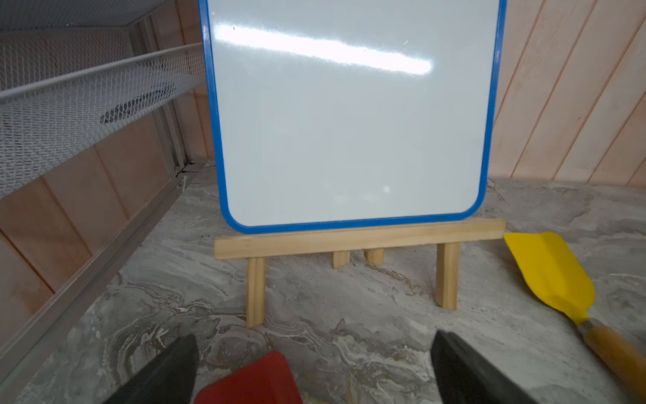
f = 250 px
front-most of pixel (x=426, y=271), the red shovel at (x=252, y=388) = red shovel at (x=252, y=388)
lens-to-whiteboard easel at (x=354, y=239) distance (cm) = 18
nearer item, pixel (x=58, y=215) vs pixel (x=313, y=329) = pixel (x=313, y=329)
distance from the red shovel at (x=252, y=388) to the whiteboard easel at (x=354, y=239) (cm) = 12
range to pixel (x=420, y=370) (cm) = 20
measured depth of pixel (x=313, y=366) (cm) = 19
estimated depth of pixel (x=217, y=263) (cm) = 26
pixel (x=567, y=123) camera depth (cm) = 42
